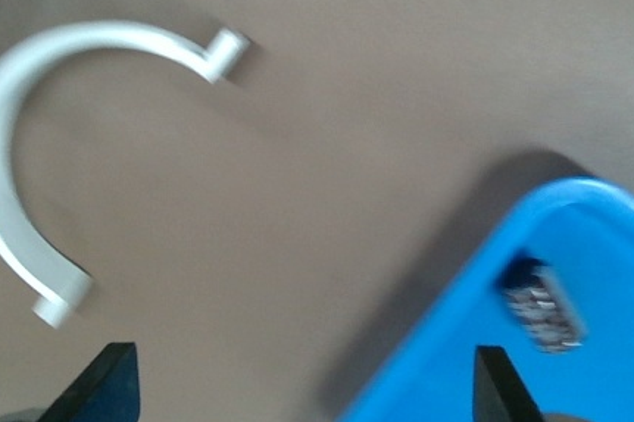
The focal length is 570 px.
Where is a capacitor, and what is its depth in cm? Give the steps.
Location: (540, 306)
Edge pixels: (516, 320), (563, 293)
Size in the image = sqrt((563 - 516)**2 + (320 - 293)**2) = 54 px
True size ~ 2.9 cm
Depth = focal length * true size / size in the image = 570 * 2.9 / 54 = 30.6 cm
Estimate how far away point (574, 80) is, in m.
0.295
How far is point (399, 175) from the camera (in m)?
0.314
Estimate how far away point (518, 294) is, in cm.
30.2
